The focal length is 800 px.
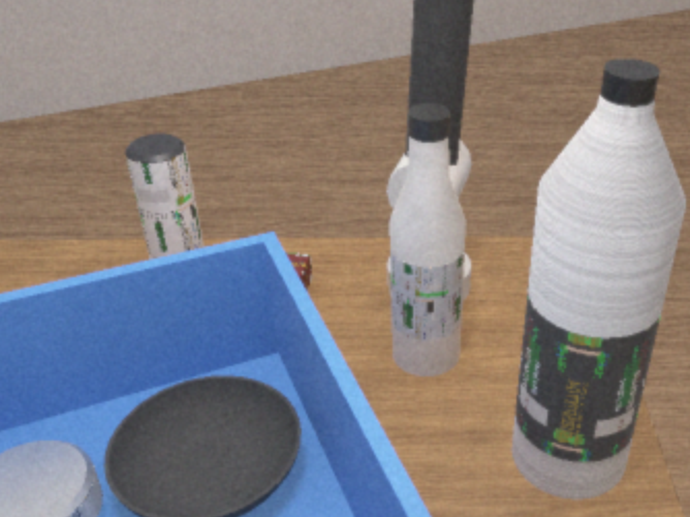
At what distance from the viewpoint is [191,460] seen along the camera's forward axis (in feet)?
2.020

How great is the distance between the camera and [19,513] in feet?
1.800

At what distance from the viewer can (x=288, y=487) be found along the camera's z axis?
1.946 feet

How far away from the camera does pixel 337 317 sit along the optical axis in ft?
2.472

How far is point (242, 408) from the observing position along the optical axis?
639 millimetres

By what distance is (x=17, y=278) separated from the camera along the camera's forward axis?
2.729 feet

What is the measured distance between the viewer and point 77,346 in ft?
2.102

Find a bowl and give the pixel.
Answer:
[203, 451]

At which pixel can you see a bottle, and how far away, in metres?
(426, 251), 0.607 metres

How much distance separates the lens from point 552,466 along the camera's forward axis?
55.6 cm
